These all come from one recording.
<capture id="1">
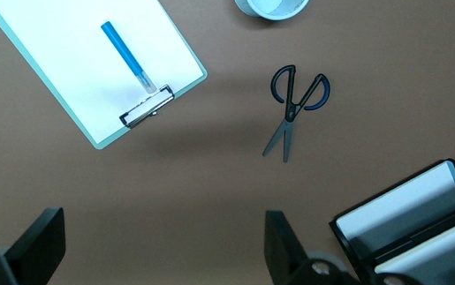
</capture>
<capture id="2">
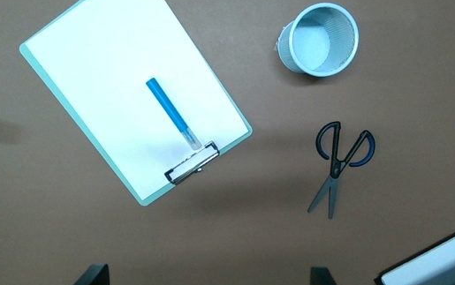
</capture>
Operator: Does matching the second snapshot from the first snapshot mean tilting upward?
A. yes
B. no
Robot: A. yes
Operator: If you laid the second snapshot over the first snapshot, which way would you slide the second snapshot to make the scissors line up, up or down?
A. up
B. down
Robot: A. up
